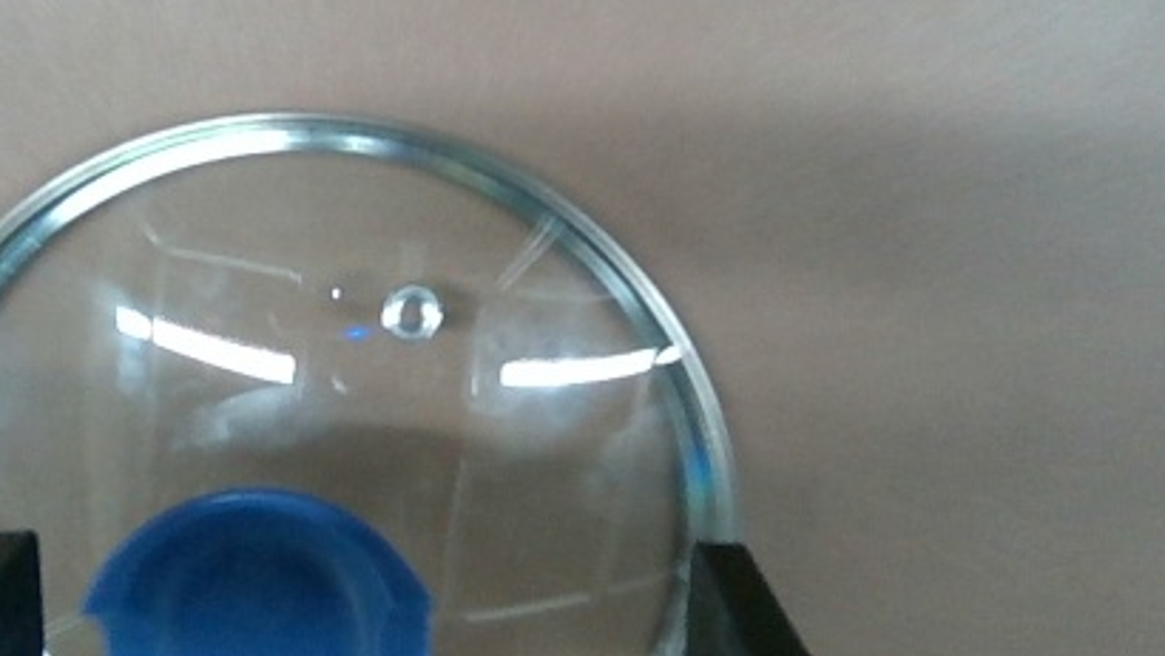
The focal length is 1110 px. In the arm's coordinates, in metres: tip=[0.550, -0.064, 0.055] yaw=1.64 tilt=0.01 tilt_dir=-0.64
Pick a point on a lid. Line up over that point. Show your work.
Lid: pixel (359, 444)
Where the gripper would land: (368, 586)
Error right in the image ≈ -0.007 m
Error up in the image ≈ 0.003 m
Image right, in the arm's axes = (cos(yaw), sin(yaw)) = (cos(1.64), sin(1.64)) = (-0.069, 0.998)
Image up, in the arm's axes = (-sin(yaw), cos(yaw)) = (-0.998, -0.069)
Move = error right · image right + error up · image up = -0.007 · (-0.069, 0.998) + 0.003 · (-0.998, -0.069) = (-0.003, -0.007) m
New position = tip + move = (0.550, -0.064) + (-0.003, -0.007) = (0.547, -0.071) m
Length of the move = √((-0.003)² + (-0.007)²) = 0.008 m
Lined up to begin with (within 0.02 m)? 0.008 < 0.02, so yes
